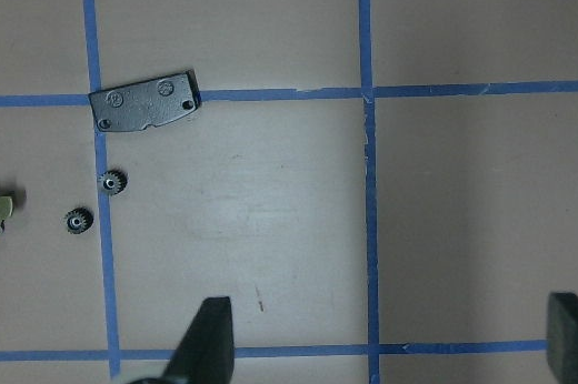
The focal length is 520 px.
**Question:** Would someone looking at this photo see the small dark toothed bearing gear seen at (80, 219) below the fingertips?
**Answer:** No.

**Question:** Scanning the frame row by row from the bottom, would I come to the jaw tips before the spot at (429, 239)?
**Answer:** Yes.

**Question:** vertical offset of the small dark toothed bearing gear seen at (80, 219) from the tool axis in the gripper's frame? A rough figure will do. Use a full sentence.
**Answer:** The gripper's vertical error to the small dark toothed bearing gear seen at (80, 219), expressed in its own frame, is 6 centimeters down.

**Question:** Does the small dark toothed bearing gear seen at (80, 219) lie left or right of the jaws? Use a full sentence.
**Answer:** In this image, the small dark toothed bearing gear seen at (80, 219) sits on the gripper's left.

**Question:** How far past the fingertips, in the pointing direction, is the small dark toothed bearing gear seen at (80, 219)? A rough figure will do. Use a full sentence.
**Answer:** The fingertips would come level with the small dark toothed bearing gear seen at (80, 219) after a forward move of 29 centimeters.

